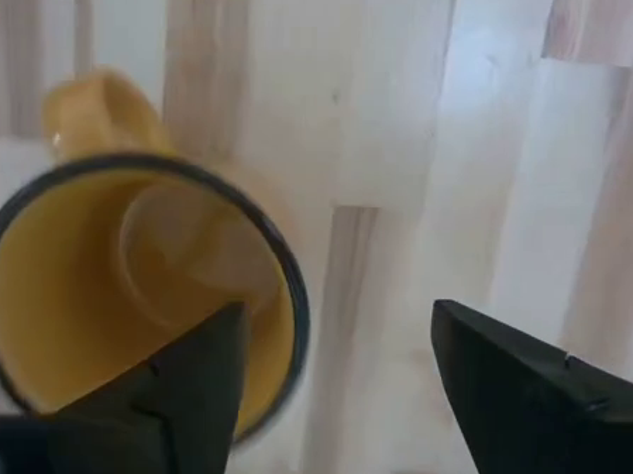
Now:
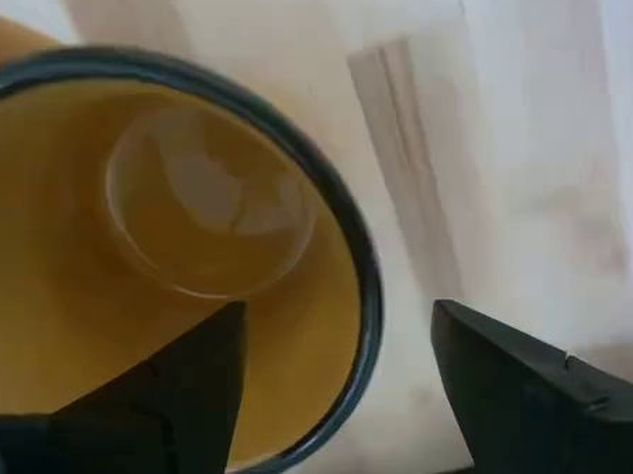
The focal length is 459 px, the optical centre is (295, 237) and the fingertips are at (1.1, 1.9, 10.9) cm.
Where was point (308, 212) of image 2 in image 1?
[270, 283]
